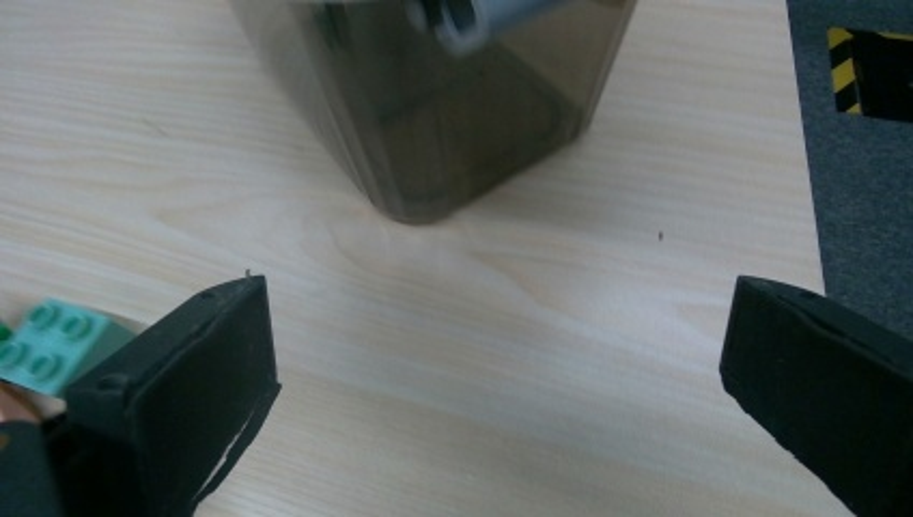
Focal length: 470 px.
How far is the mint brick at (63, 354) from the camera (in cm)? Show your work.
Actual size ≈ 3.3 cm
Opposite edges: (53, 394), (77, 304)
Size in the image = √((77 - 53)² + (394 - 304)²) = 93 px
Depth = focal length · actual size / size in the image = 470 · 3.3 / 93 = 16.7 cm
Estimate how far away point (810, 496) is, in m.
0.149
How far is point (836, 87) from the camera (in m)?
1.144
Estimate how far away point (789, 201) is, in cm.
21.0
